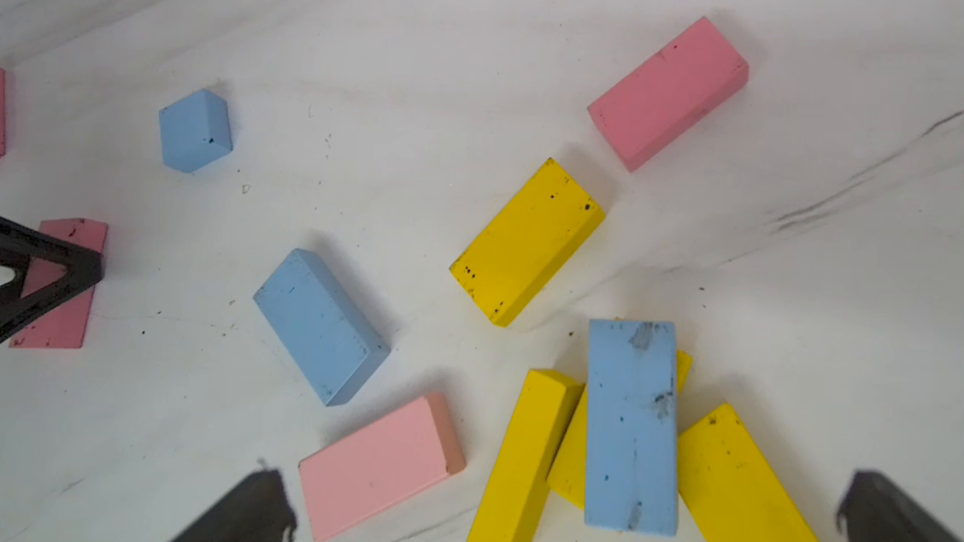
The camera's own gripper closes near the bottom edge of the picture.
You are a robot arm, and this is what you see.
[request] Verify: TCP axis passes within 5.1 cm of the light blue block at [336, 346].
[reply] no
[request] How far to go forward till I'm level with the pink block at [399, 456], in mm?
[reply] 90 mm.
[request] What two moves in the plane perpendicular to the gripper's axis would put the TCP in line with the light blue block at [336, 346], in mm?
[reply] Move 94 mm to the left and 74 mm down.
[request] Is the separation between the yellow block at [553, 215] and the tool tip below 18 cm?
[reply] yes
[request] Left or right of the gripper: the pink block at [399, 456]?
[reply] Left, as far as I can tell.
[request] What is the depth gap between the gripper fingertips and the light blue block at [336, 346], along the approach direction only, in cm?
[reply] 12.2 cm from the fingertips.
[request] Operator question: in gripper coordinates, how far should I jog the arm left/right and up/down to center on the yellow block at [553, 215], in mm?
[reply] To line the gripper up with the yellow block at [553, 215] in its own frame, it should move 4 mm to the left and 24 mm down.
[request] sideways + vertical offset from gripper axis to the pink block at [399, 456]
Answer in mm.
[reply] Aligning the claw with the pink block at [399, 456] in the end effector's frame takes 62 mm to the left and 96 mm down.
